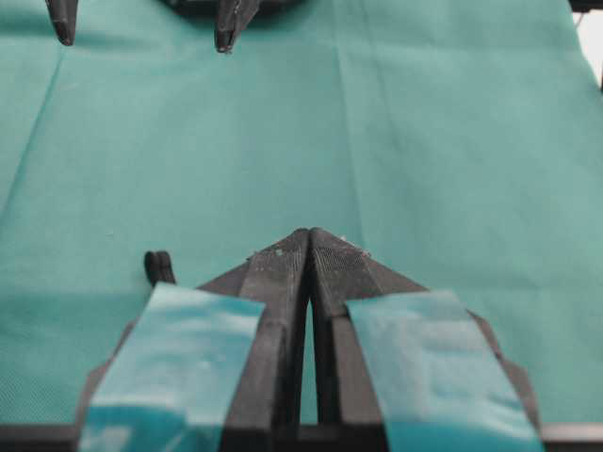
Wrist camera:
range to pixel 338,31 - 58 cm
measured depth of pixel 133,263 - 38 cm
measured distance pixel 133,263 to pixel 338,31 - 32 cm
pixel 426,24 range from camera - 60 cm
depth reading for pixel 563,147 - 48 cm
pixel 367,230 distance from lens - 41 cm
